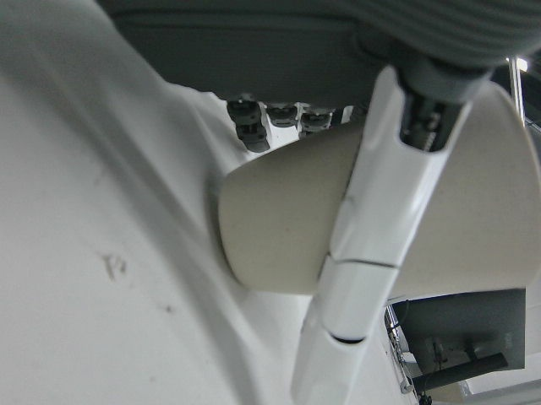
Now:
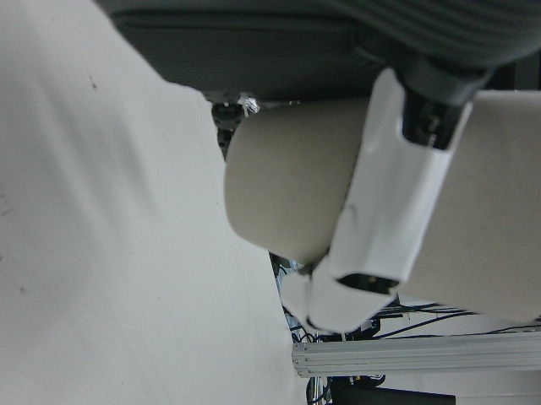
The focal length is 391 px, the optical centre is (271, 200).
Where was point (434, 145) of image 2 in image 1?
on the gripper
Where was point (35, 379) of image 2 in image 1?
out of view
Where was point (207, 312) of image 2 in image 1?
hidden
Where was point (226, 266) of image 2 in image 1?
hidden
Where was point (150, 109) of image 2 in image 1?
hidden
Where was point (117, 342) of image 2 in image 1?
[276, 337]
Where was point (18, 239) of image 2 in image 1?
[131, 224]
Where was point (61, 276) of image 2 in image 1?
[199, 268]
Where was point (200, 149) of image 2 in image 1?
hidden
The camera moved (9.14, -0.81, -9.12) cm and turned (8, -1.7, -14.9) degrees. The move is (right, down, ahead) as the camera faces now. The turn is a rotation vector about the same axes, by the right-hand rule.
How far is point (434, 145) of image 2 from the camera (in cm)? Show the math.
Same point in image 1: it moves with the camera, so can't triangulate
Depth ≈ 7.3 cm
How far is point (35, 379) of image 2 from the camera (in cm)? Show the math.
Same point in image 1: out of view, so can't triangulate
Depth ≈ 19.8 cm
